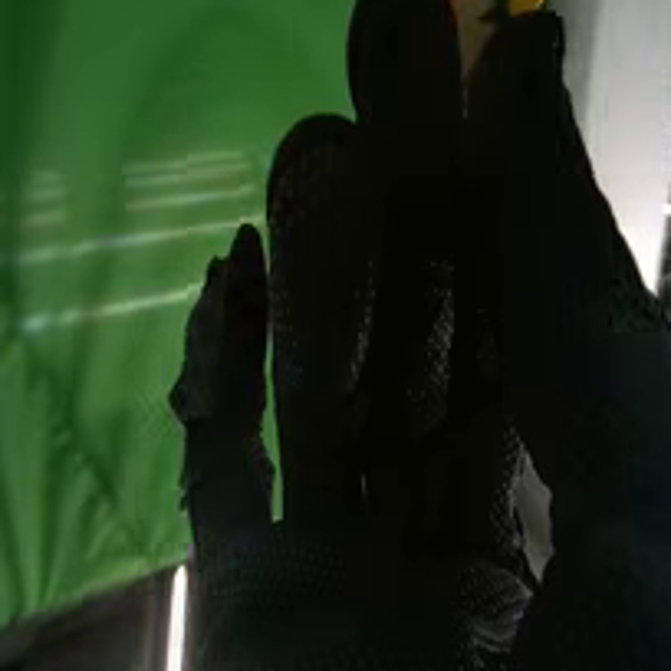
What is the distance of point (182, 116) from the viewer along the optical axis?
44.69 inches

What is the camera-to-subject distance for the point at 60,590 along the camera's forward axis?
1274 millimetres

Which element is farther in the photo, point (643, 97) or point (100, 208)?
point (643, 97)

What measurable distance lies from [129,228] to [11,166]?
0.28 meters

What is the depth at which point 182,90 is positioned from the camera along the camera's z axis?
112.0 cm

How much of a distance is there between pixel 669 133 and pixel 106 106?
3.21 meters

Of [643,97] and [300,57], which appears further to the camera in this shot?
[643,97]

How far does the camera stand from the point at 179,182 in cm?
117.2

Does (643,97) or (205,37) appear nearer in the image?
(205,37)

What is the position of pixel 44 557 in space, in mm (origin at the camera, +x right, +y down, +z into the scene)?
(-943, 405, 1234)

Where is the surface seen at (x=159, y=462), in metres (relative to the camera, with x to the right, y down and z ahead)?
(-0.616, 0.250, 1.323)

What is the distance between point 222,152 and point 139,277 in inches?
13.41

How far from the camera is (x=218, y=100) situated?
45.55 inches

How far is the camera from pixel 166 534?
1378 millimetres

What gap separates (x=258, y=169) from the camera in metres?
1.24

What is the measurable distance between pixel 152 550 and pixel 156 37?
98.0 centimetres

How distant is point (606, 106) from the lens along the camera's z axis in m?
2.26

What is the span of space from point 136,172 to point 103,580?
0.81 m

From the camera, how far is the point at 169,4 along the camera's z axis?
1.05m

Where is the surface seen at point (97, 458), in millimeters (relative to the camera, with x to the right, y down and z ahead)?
(-783, 228, 1243)

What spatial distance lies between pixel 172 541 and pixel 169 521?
0.05 m
